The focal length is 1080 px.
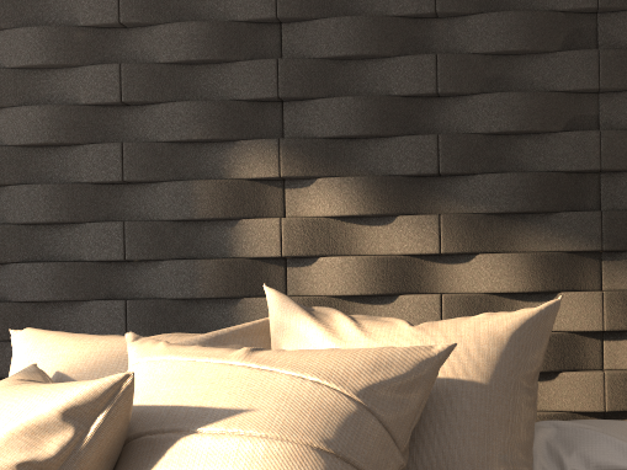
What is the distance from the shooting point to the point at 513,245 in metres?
2.68

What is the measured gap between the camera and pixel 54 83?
2935mm

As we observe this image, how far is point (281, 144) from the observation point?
2.77 m

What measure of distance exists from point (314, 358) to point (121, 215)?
45.0 inches

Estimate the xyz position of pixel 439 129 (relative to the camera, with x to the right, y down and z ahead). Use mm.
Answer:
(317, -266, 2735)

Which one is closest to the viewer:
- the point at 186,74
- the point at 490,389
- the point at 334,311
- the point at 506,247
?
the point at 490,389

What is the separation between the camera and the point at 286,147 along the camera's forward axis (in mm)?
2768

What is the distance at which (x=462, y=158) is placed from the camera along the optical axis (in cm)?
268

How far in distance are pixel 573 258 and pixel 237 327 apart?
88cm

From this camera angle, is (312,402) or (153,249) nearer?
(312,402)

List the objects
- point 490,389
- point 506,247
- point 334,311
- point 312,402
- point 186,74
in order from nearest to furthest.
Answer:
point 312,402, point 490,389, point 334,311, point 506,247, point 186,74

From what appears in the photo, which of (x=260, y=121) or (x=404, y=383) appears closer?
(x=404, y=383)

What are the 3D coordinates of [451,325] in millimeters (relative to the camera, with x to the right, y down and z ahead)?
(273, 180, 2135)

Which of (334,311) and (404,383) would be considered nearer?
(404,383)

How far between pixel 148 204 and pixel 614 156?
119cm

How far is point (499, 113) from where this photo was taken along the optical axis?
8.74ft

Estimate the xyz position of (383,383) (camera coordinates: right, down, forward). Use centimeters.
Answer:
(12, 25, 185)

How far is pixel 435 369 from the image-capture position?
6.30 ft

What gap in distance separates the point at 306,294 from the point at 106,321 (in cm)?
51

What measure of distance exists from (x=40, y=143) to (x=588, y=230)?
1.40m

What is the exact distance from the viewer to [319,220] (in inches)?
109

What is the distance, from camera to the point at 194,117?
281 centimetres

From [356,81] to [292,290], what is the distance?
0.55 meters
